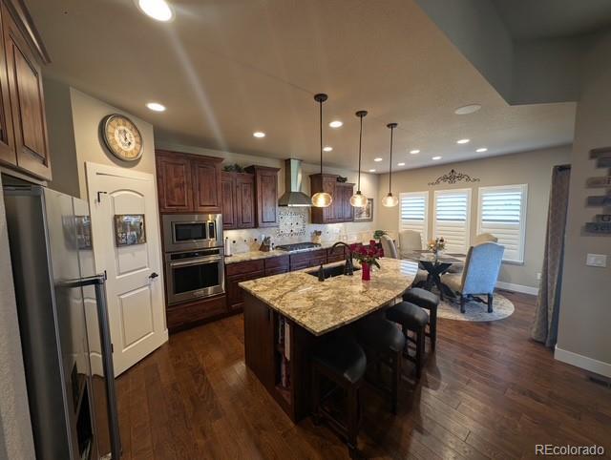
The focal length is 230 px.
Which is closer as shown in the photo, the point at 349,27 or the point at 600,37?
the point at 349,27

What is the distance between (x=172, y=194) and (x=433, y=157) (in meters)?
4.65

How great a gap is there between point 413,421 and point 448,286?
261 cm

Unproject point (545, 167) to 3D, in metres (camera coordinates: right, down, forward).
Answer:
(4.17, -1.09, 4.00)

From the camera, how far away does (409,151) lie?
13.2 ft

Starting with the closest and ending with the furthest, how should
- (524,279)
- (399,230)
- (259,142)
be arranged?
(259,142) < (524,279) < (399,230)

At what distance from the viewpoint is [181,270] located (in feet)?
9.94

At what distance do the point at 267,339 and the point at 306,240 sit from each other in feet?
10.9

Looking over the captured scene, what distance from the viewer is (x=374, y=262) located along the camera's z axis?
242cm

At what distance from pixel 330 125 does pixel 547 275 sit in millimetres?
3129

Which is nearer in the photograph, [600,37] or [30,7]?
[30,7]

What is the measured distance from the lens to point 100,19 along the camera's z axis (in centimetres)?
122

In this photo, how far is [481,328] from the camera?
3082mm

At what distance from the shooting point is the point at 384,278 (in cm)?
251

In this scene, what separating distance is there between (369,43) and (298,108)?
3.26 ft

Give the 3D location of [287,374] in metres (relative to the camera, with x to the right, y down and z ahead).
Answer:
(-0.15, 1.21, 1.92)

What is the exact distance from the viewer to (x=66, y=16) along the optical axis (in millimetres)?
1197

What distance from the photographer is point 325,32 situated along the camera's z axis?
133 centimetres

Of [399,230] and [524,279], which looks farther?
[399,230]

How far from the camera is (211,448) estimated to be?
5.20 feet

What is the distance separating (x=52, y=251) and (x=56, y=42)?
1.54 m

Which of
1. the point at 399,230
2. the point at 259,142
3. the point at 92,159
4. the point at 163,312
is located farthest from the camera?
the point at 399,230

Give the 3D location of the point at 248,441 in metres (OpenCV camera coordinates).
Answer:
(-0.40, 1.49, 1.62)
